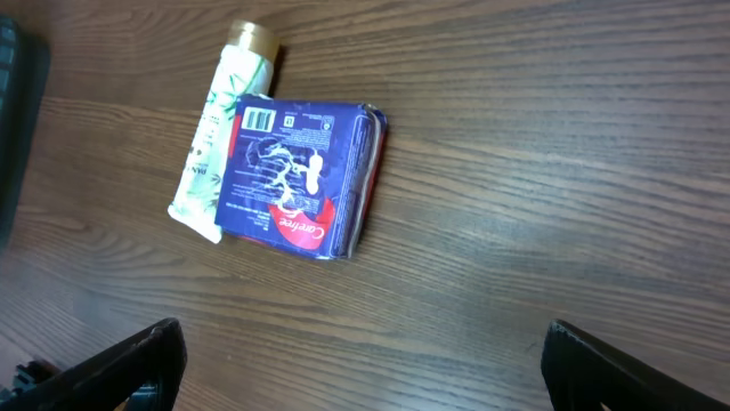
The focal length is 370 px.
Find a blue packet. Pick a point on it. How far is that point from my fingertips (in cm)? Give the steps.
Where the fingertips would meet: at (360, 339), depth ~ 9.5 cm
Blue packet: at (305, 146), depth ~ 28.7 cm
Forward = object depth - fingertip depth = 28.7 - 9.5 = 19.2 cm
Right of the fingertips ~ -4.4 cm
Down from the fingertips ~ -7.9 cm
Straight-line distance = sqrt(forward**2 + right**2 + down**2) = sqrt(19.2**2 + (-4.4)**2 + (-7.9)**2) = 21.2 cm
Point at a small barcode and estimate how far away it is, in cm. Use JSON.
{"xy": [259, 118], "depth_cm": 30.6}
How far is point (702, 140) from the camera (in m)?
0.239
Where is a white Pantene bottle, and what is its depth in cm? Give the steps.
Location: (244, 70)
Edges: (193, 228), (257, 26)
Size in the image = sqrt((257 - 193)**2 + (228 - 26)**2) = 212 px
Actual size ~ 19.9 cm
Distance from the camera = focal length * actual size / size in the image = 370 * 19.9 / 212 = 34.7 cm
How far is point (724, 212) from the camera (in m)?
0.231
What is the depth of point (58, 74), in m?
0.534
